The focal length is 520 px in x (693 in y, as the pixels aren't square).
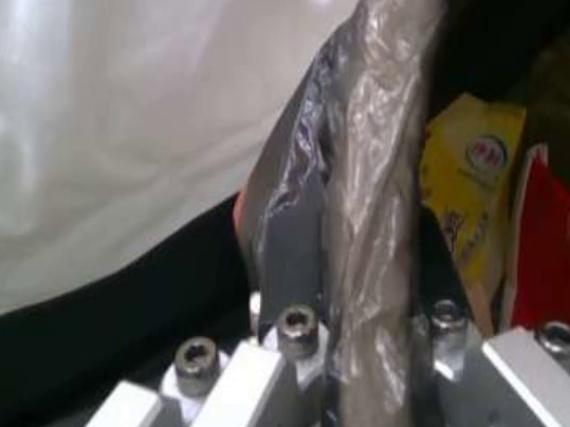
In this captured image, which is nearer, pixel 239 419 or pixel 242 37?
pixel 239 419

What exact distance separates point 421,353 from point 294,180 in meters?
0.047

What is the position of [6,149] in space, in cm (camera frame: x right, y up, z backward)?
(-10.1, 1.8, -19.1)

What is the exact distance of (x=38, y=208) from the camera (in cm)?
21.4

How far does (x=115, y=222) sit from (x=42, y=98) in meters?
0.073

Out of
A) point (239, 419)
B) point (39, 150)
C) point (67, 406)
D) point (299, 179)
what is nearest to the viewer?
point (239, 419)

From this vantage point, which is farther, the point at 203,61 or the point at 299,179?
the point at 203,61

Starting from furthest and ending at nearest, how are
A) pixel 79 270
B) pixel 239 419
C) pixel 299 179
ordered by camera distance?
pixel 79 270 → pixel 299 179 → pixel 239 419

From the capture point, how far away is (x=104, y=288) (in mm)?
314

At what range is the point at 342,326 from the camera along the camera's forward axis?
102 millimetres

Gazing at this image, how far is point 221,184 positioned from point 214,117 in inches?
1.87

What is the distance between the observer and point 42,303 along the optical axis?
0.298 m

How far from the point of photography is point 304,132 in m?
0.136

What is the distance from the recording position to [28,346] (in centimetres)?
31.4

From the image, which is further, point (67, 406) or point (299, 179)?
point (67, 406)

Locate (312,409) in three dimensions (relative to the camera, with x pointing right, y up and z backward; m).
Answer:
(0.006, -0.029, -0.104)

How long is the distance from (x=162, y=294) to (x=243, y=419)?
0.275m

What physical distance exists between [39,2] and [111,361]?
23.2 cm

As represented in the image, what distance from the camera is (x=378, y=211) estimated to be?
10.3cm

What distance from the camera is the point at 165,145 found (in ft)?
0.761

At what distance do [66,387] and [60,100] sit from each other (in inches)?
8.32

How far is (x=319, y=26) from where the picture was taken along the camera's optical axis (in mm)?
226

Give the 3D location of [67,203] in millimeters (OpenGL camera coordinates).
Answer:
(-92, 3, -223)
